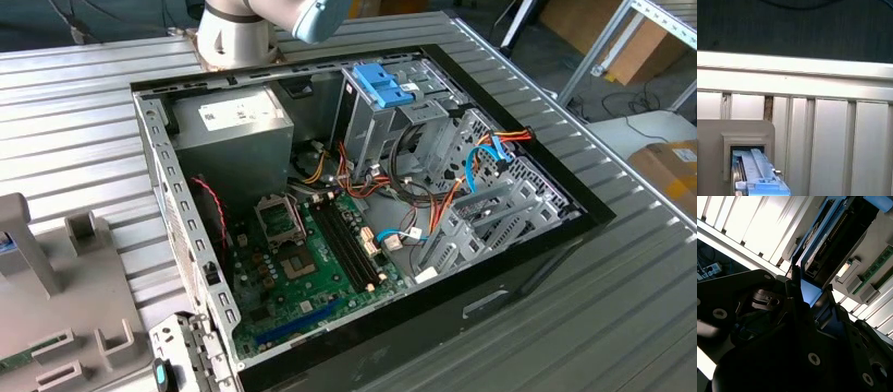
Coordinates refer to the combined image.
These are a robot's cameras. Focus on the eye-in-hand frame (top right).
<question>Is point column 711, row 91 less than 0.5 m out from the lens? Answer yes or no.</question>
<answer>Yes</answer>
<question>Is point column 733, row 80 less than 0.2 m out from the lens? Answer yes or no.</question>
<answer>No</answer>
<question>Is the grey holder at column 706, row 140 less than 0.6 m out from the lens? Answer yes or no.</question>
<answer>Yes</answer>
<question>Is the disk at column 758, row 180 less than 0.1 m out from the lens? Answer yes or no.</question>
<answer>No</answer>
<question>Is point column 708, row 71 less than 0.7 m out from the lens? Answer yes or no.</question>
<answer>Yes</answer>
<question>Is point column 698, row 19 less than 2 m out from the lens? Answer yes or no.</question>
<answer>Yes</answer>
